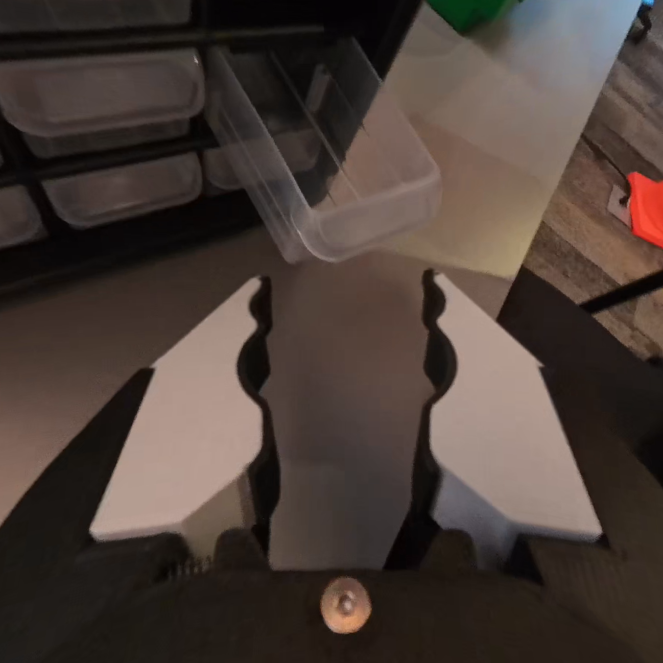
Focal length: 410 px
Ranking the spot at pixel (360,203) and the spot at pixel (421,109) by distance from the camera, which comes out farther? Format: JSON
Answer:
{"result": "spot at pixel (421,109)"}
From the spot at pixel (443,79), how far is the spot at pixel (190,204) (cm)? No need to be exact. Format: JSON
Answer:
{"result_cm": 25}
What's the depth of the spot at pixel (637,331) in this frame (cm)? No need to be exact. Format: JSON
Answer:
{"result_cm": 132}
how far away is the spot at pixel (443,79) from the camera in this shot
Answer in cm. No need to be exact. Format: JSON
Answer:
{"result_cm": 33}
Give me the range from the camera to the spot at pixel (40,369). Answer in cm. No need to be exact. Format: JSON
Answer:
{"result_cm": 18}
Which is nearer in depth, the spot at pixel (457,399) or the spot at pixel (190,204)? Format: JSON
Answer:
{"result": "spot at pixel (457,399)"}
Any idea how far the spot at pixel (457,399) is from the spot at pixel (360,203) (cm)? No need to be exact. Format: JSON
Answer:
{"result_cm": 7}
